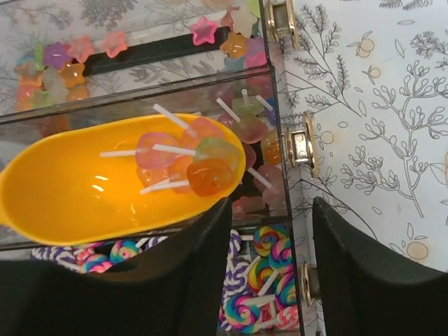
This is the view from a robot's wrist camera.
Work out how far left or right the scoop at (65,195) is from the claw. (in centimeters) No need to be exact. Just about 11 centimeters to the left.
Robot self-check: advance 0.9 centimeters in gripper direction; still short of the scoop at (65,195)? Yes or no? Yes.
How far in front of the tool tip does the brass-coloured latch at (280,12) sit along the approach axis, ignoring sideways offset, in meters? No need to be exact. The brass-coloured latch at (280,12) is 0.12 meters ahead.
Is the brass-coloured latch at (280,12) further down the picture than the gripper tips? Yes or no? No.
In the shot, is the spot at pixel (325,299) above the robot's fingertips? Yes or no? No.
